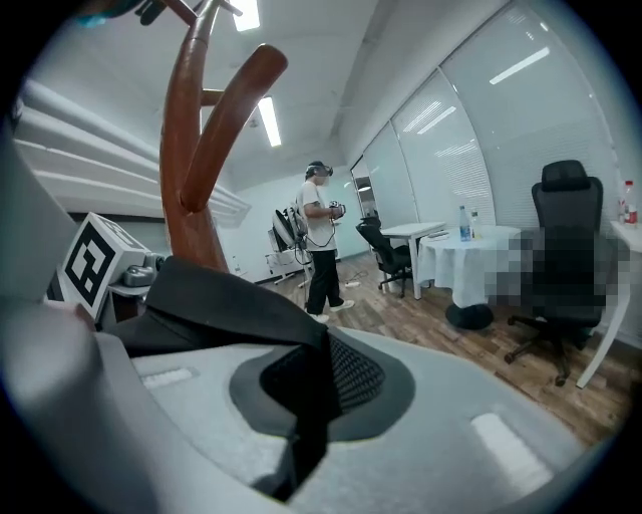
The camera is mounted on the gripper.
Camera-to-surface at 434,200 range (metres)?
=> 1.61 m
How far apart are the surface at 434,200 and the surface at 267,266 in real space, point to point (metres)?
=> 3.75 m
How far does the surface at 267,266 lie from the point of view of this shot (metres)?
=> 3.79 m
